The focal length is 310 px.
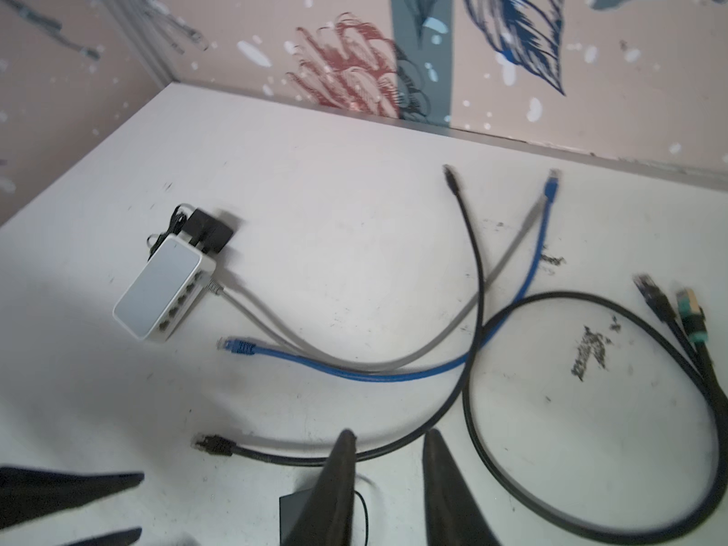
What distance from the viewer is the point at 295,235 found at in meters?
0.394

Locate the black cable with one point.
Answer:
(419, 432)

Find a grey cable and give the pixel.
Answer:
(250,313)

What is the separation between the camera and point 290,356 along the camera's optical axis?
0.303 meters

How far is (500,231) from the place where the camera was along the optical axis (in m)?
0.331

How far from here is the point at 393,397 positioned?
0.909 feet

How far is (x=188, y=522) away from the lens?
27.0 centimetres

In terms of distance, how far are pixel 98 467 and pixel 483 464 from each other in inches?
13.78

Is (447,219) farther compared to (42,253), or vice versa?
(42,253)

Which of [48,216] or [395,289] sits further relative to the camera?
[48,216]

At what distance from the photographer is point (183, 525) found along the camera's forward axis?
27.0cm

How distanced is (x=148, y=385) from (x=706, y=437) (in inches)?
19.51

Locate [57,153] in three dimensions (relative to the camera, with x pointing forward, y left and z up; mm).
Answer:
(615, 563, 209)

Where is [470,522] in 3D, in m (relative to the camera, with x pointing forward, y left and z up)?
(0.061, -0.022, -0.047)

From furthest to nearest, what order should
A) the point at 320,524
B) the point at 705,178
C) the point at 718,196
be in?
the point at 705,178 > the point at 718,196 > the point at 320,524

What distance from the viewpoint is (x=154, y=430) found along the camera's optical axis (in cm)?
31.5

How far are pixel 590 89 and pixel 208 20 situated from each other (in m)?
0.610

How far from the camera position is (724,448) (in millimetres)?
199

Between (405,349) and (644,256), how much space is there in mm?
252
